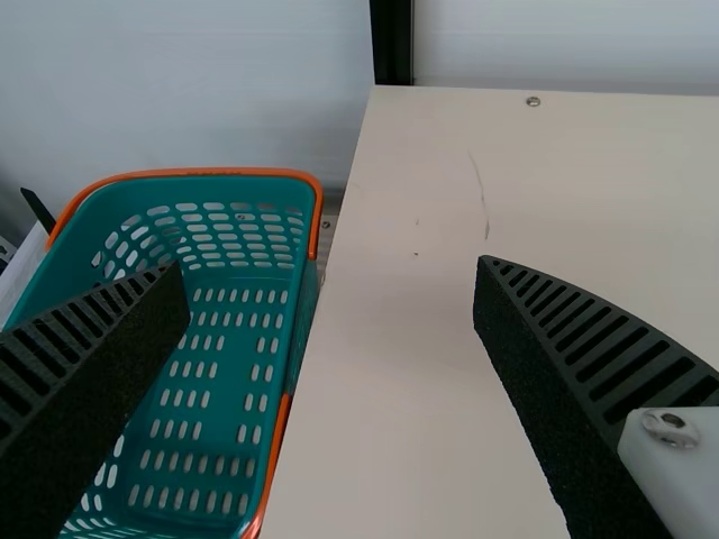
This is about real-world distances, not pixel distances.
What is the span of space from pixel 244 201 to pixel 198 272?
138 millimetres

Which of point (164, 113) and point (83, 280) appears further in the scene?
point (164, 113)

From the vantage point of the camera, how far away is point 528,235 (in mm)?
387

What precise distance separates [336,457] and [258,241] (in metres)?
0.296

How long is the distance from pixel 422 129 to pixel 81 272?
1.221 ft

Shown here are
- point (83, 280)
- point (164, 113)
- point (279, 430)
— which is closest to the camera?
point (279, 430)

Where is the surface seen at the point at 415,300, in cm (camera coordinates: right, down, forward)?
(4.6, 3.1, 36.4)

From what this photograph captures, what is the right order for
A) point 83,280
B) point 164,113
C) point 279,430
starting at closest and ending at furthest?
point 279,430
point 83,280
point 164,113

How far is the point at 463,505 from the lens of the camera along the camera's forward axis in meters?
0.282

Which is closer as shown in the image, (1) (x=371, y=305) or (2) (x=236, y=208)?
(1) (x=371, y=305)

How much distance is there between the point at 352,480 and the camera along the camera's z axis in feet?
0.969

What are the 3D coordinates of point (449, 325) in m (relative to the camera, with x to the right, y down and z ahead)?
(0.072, 0.050, 0.350)

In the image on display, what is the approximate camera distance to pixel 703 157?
1.346 feet

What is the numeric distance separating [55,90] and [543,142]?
0.634 m

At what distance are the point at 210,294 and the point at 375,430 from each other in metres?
0.318

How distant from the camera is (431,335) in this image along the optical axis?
0.347m

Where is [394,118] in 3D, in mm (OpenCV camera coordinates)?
(38, -156, 473)

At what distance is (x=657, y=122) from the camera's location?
17.22 inches

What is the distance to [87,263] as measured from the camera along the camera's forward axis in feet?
1.416

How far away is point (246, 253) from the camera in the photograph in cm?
54.5

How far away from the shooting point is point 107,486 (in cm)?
41.7

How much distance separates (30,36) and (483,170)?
567 mm
